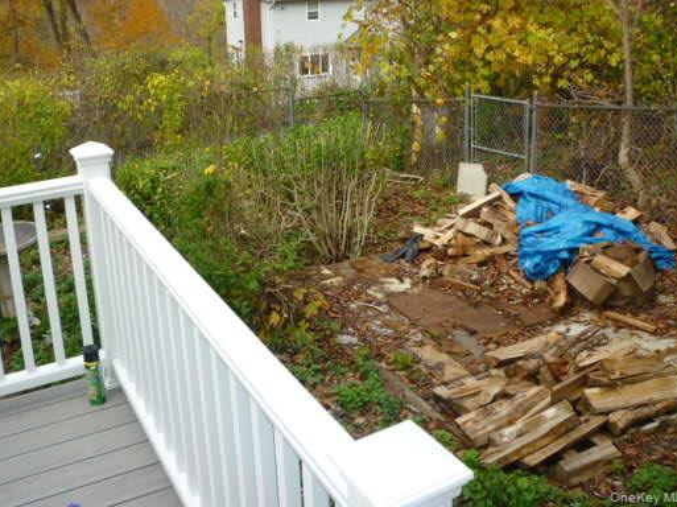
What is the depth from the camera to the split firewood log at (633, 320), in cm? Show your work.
Opposite edges: (603, 311), (657, 330)
True size across the line of sight ≈ 37.7 cm
Apparent size = √((657 - 603)² + (330 - 311)²) = 57 px
Focal length ≈ 710 px
Depth = focal length × true size / apparent size = 710 × 37.7 / 57 = 469.6 cm
